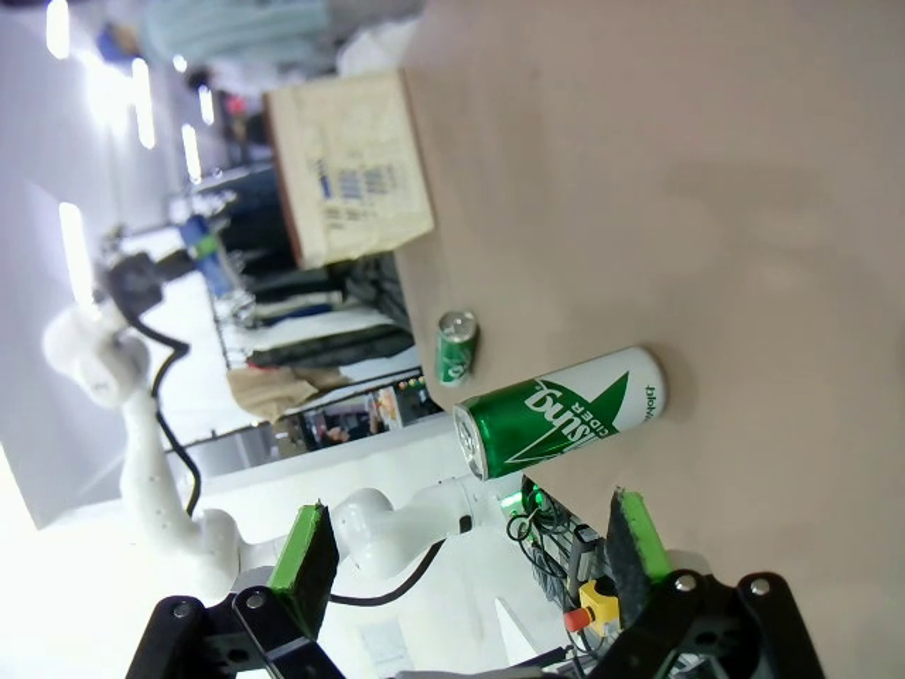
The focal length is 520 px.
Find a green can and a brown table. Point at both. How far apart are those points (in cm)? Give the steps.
Green can: at (559, 413), depth ≈ 29.2 cm
Brown table: at (678, 156), depth ≈ 25.2 cm
Difference across the image ≈ 15.5 cm
Depth difference = 29.2 - 25.2 = 4.0 cm
Distance = sqrt(difference across the image^2 + depth difference^2) = sqrt(15.5^2 + 4.0^2) = 16.0 cm
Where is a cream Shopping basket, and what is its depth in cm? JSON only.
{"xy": [354, 176], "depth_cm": 68.9}
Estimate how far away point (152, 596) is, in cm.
165.2
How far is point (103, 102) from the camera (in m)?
2.99
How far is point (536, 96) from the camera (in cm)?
37.4
